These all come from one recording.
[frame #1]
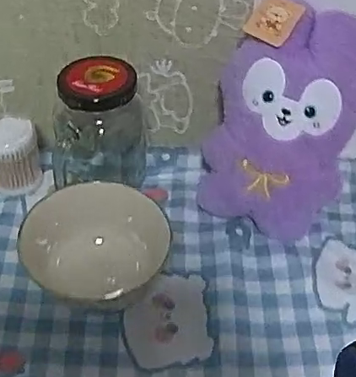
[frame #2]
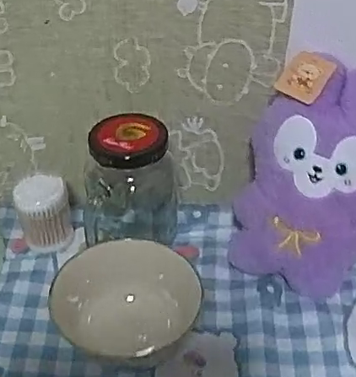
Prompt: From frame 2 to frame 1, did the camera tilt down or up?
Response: down

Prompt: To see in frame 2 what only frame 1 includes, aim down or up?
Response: down

